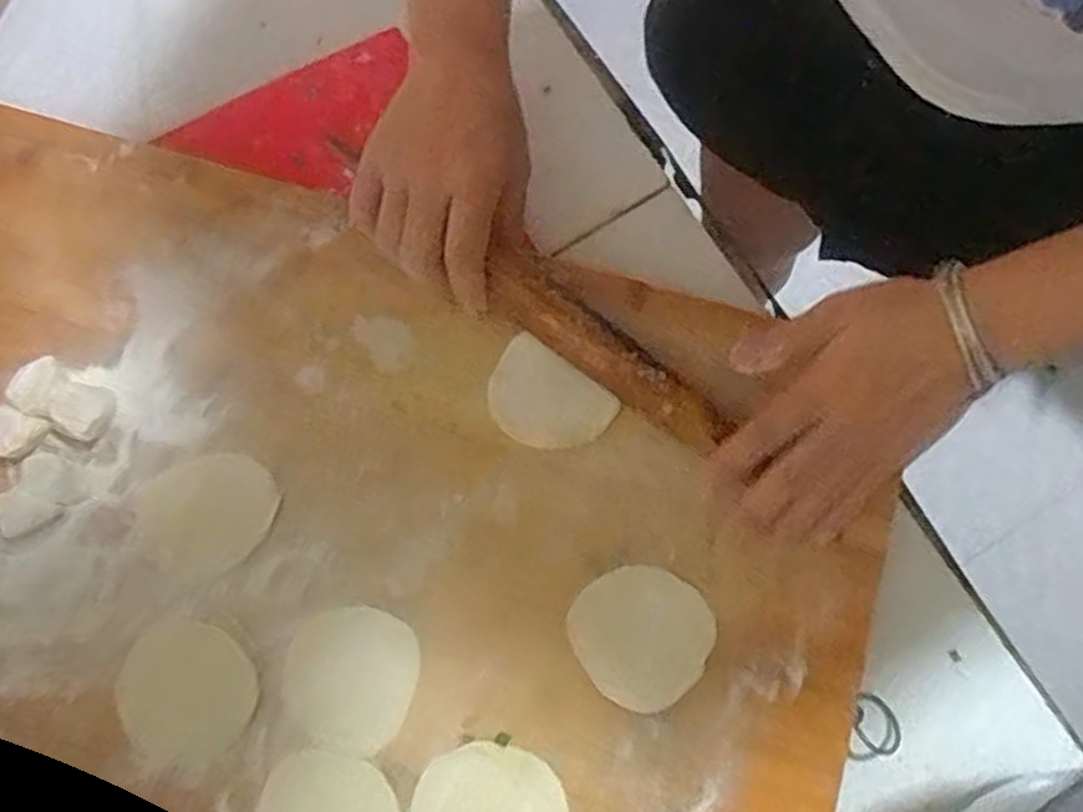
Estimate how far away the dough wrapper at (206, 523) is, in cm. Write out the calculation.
Edge pixels: (133, 508), (279, 507)
Actual size ≈ 7.7 cm
Size in pixels = sqrt((279 - 133)^2 + (508 - 507)^2) = 146 px
Focal length ≈ 800 px
Depth = focal length * actual size / size in pixels = 800 * 7.7 / 146 = 42.2 cm
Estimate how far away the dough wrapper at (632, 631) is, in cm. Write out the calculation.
Edge pixels: (566, 630), (717, 630)
Actual size ≈ 7.7 cm
Size in pixels = 717 - 566 = 151 px
Depth = focal length * actual size / size in pixels = 800 * 7.7 / 151 = 40.8 cm
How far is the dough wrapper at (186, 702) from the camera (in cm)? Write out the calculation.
Edge pixels: (184, 619), (184, 765)
Actual size ≈ 7.3 cm
Size in pixels = 765 - 619 = 146 px
Depth = focal length * actual size / size in pixels = 800 * 7.3 / 146 = 40.0 cm
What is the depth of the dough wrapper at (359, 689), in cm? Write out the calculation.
Edge pixels: (364, 605), (364, 757)
Actual size ≈ 7.7 cm
Size in pixels = 757 - 605 = 152 px
Depth = focal length * actual size / size in pixels = 800 * 7.7 / 152 = 40.5 cm
